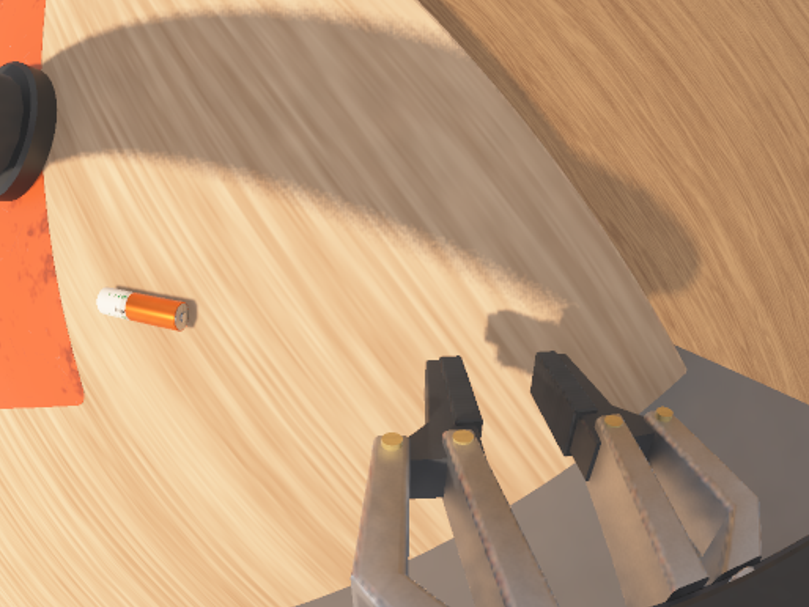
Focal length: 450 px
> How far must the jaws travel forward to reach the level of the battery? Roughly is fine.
6 cm forward.
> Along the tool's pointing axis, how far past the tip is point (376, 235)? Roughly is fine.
Point (376, 235): 7 cm.
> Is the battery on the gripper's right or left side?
Hmm, left.
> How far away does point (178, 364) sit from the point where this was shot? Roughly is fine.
I'd estimate 20 cm.
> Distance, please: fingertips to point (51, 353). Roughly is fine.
25 cm from the fingertips.
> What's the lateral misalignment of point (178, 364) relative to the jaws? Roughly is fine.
That's 14 cm left.
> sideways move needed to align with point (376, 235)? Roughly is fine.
4 cm left, roughly.
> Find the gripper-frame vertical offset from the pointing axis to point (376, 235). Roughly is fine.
Estimate: 3 cm up.
